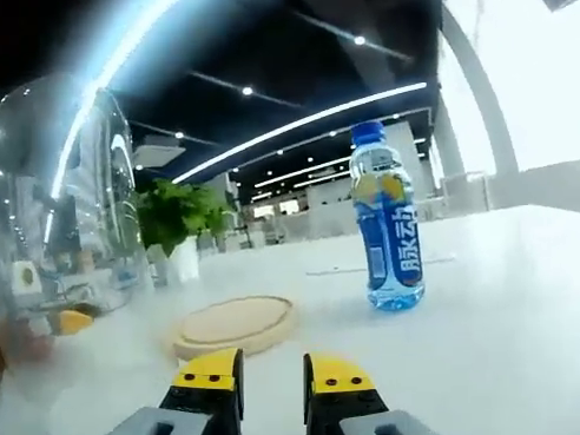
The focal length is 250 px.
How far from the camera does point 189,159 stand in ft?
14.493

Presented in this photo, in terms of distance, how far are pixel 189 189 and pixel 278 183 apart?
448.8 centimetres

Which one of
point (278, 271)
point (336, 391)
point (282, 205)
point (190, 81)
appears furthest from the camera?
point (282, 205)

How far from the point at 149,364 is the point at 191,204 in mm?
490

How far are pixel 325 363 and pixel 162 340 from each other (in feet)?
0.925

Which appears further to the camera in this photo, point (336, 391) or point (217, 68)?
point (217, 68)

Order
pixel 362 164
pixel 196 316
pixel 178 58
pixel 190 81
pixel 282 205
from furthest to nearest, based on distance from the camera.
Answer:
pixel 282 205
pixel 190 81
pixel 178 58
pixel 196 316
pixel 362 164

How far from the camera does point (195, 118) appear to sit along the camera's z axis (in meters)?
3.331

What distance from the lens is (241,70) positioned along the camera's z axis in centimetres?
263.7

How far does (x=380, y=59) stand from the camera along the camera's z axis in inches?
107.66

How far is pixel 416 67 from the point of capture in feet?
9.455

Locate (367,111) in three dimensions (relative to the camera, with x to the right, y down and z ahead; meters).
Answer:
(1.395, -1.902, 4.059)

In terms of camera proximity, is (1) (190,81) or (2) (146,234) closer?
(2) (146,234)

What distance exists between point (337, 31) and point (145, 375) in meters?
3.131

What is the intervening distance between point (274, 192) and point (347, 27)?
11.518 feet

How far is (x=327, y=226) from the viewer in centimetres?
127.0

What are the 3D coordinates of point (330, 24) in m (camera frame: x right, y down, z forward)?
(0.479, -2.111, 2.105)

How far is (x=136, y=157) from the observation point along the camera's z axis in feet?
11.437

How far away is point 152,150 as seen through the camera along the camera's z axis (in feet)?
11.328

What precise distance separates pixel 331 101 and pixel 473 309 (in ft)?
13.178

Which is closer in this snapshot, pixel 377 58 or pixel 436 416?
pixel 436 416

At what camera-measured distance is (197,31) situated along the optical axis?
1.863 m

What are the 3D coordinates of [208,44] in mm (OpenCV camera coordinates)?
(-825, -1859, 2088)
